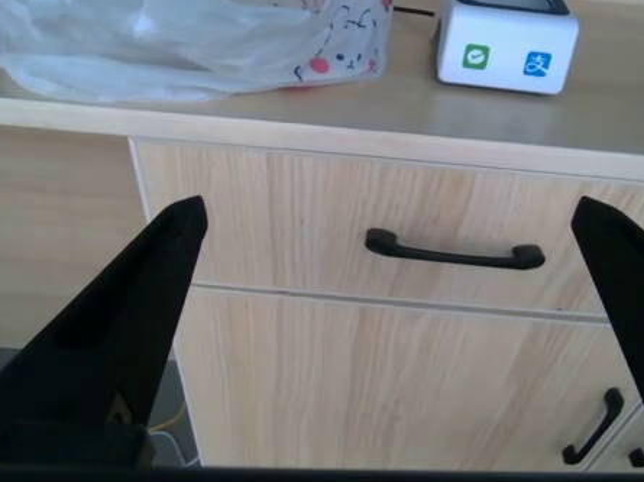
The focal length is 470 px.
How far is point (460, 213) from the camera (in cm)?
33.4
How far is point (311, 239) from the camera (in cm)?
35.4
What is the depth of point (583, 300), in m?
0.393
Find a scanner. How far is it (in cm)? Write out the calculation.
Position in the image: (504, 26)
Edge pixels: (439, 23), (576, 39)
Span in the image = sqrt((576 - 439)**2 + (39 - 23)**2) = 138 px
True span ~ 9.7 cm
Distance = focal length * true span / span in the image = 470 * 9.7 / 138 = 33.0 cm
